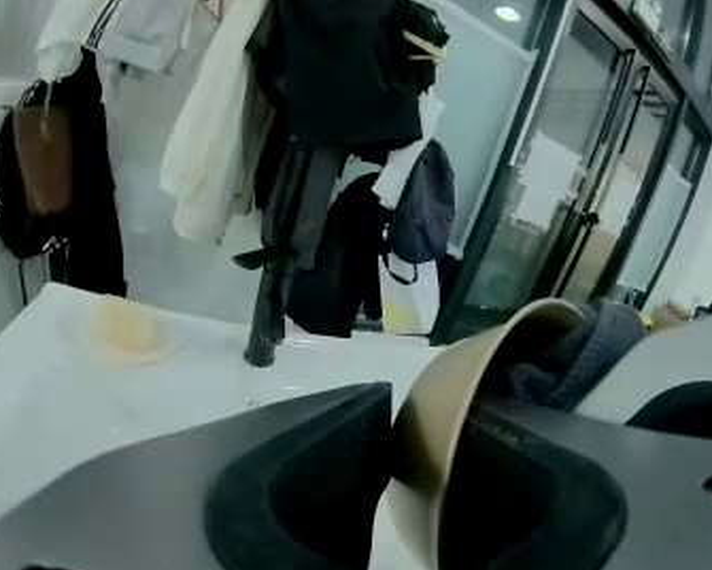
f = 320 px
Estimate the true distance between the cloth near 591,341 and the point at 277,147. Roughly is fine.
93 centimeters

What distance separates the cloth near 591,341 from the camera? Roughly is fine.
11 centimeters

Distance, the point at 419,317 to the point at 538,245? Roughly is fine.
140 centimeters

